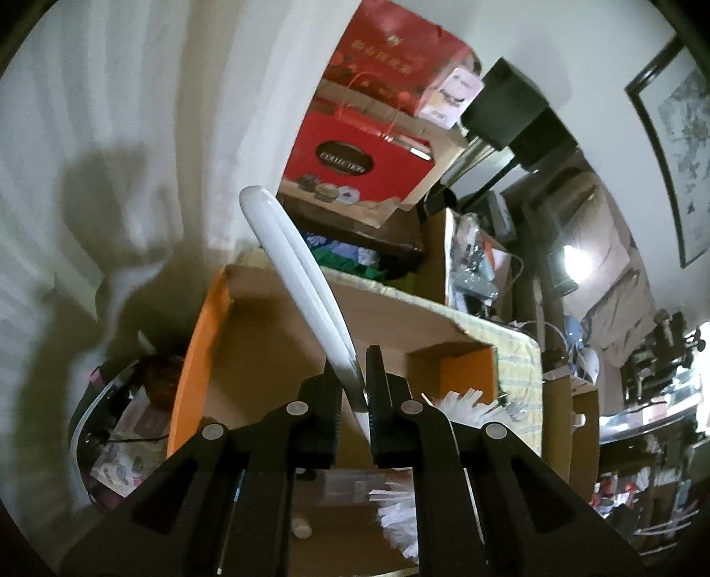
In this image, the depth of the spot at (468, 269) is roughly 675 mm.
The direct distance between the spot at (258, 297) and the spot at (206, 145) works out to 146 mm.
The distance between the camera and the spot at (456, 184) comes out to 1063 mm.
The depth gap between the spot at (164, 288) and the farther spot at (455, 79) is 110 mm.
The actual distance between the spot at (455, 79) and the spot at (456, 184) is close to 675 mm.
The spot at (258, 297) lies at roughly 249 mm from the camera.
